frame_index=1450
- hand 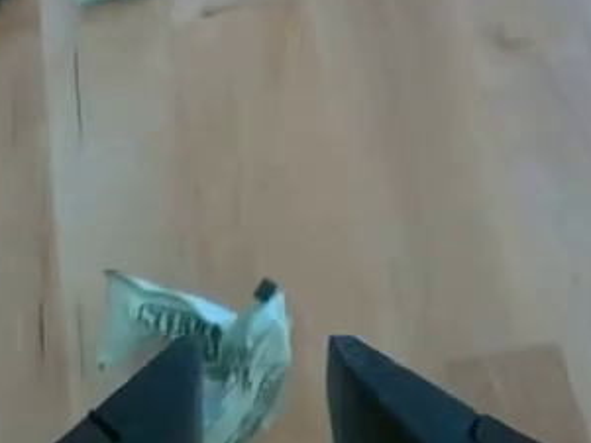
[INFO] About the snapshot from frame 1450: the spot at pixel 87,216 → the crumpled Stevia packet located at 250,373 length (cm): 7.6
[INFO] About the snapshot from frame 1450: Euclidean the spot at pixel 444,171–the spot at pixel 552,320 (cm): 4.9
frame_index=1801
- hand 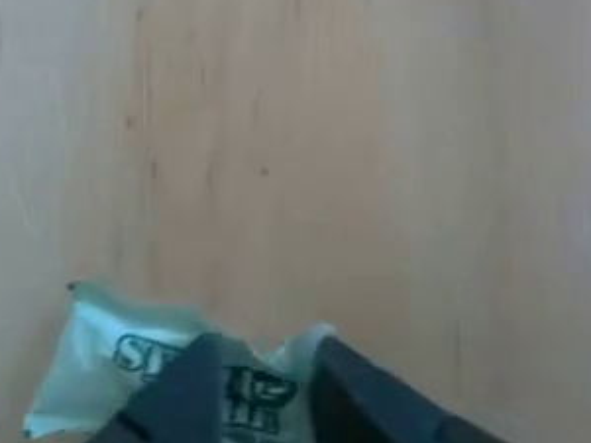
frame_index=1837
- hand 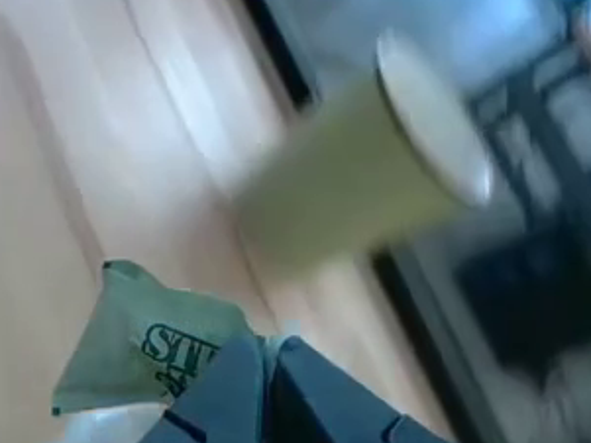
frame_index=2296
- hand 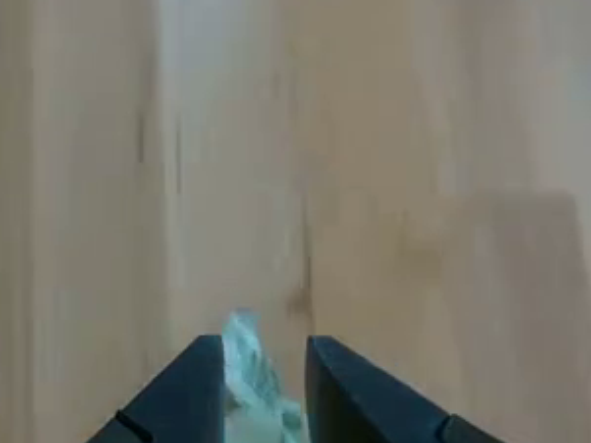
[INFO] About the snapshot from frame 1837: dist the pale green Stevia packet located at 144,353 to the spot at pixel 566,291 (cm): 269.2
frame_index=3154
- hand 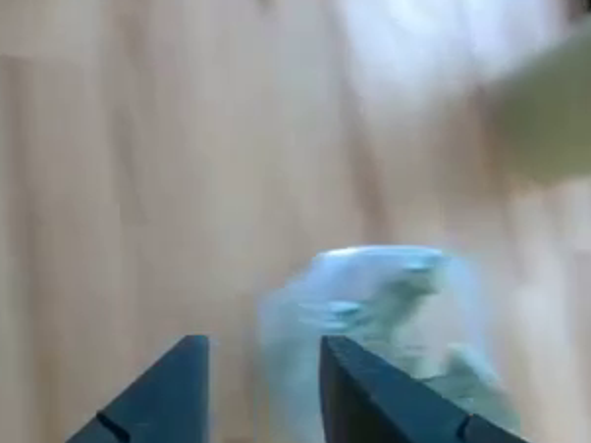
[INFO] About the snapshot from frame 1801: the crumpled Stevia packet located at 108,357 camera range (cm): 9.9
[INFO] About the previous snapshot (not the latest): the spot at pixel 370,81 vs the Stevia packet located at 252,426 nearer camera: Stevia packet located at 252,426
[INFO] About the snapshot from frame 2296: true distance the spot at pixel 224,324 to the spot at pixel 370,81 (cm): 9.6
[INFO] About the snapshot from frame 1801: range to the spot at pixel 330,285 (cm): 11.2
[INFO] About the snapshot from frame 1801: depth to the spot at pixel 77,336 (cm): 10.0
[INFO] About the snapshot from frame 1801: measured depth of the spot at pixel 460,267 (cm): 11.1
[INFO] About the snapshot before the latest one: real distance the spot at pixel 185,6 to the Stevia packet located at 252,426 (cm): 14.5
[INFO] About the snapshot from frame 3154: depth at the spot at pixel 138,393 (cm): 7.8
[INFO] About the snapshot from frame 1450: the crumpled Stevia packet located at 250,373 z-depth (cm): 16.0
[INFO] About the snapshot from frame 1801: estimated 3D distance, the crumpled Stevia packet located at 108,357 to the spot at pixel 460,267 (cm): 6.0
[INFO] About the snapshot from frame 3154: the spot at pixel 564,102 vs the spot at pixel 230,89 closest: spot at pixel 230,89
